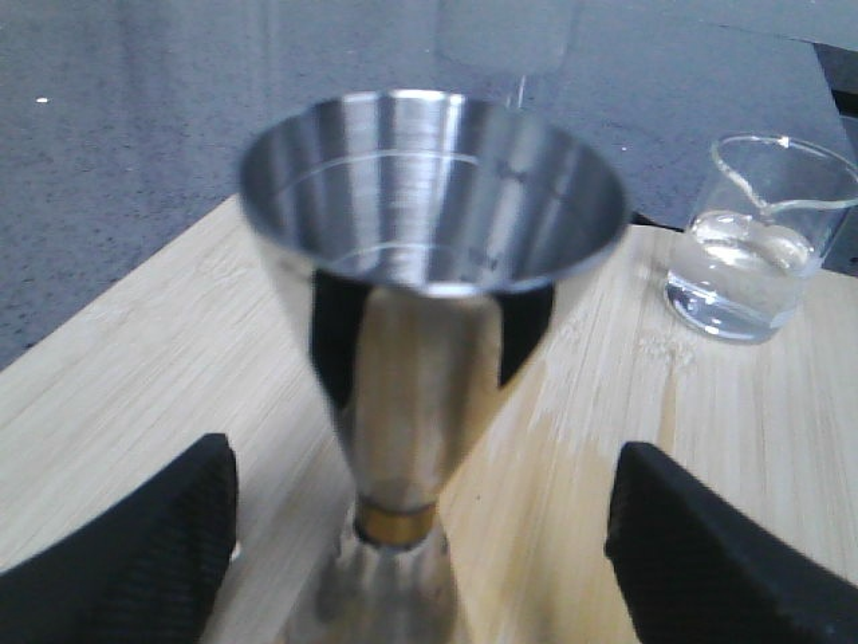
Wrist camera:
Q1. Compute the x-y correction (gripper frame, no approach) needed to point the gripper at the jigger at pixel (433, 227). I need it in mm.
A1. 1 millimetre to the right, then 47 millimetres up.

